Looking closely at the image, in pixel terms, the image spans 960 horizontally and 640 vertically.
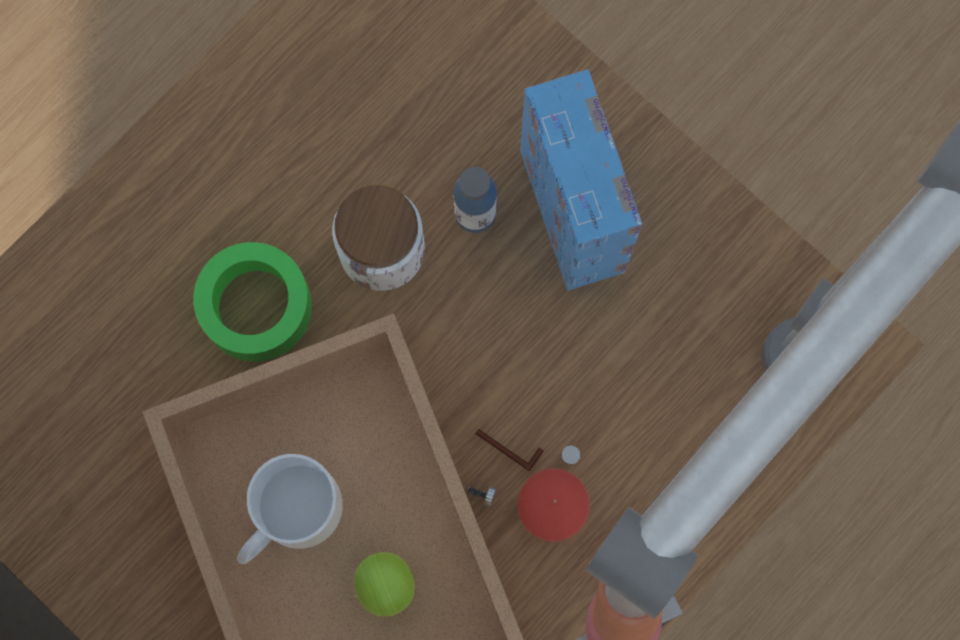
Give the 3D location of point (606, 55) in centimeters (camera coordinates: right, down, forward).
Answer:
(20.4, -42.6, 284.3)

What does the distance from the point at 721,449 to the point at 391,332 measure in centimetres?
58.1

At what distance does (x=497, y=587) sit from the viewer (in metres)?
1.670

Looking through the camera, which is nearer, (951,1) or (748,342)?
(748,342)

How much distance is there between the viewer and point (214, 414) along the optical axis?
5.823 ft

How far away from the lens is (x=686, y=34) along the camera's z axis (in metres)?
2.850

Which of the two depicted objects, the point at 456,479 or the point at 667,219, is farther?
the point at 667,219

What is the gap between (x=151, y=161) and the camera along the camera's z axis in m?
1.828

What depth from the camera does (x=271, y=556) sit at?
1748 millimetres

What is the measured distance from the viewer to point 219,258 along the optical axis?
1759 millimetres

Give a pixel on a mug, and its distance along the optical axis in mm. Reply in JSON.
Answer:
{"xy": [291, 504], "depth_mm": 1753}

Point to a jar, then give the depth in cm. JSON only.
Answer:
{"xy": [379, 237], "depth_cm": 170.4}

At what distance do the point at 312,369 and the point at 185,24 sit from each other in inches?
49.48

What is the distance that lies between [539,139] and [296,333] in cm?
32.2

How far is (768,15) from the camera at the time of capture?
112.41 inches

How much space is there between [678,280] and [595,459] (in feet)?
0.665

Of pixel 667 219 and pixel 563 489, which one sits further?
pixel 667 219

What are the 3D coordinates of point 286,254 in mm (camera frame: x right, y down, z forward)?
(-193, -65, 1760)

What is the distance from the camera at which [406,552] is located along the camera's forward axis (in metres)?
1.748
